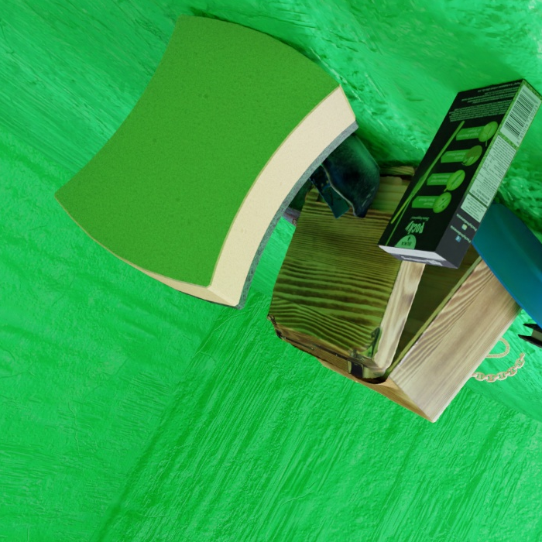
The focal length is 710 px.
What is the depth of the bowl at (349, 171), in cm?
80.4
